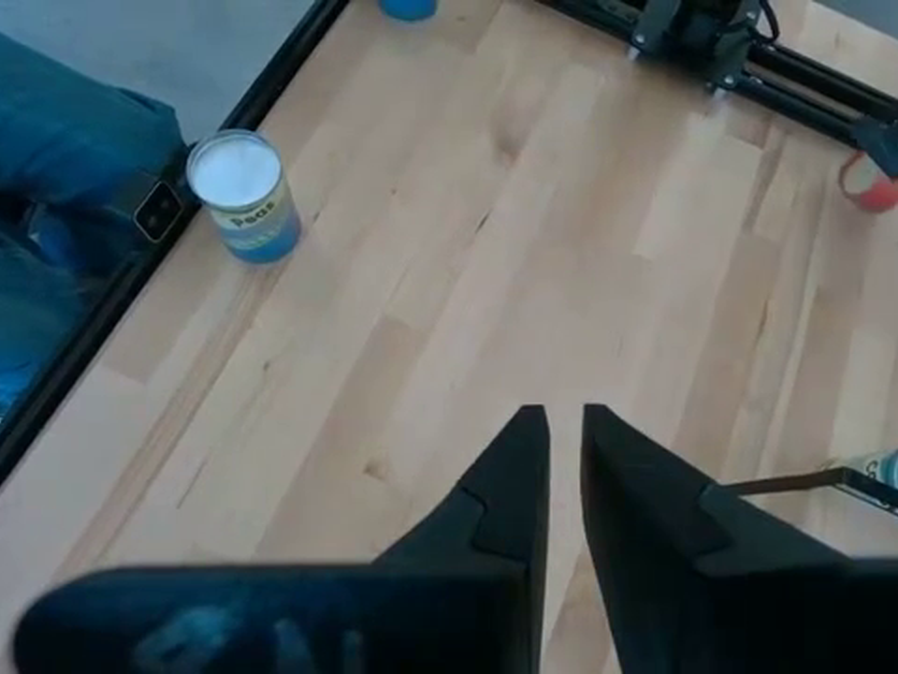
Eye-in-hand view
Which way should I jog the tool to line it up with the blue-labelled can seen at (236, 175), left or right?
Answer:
left
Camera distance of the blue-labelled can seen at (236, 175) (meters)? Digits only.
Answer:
0.460
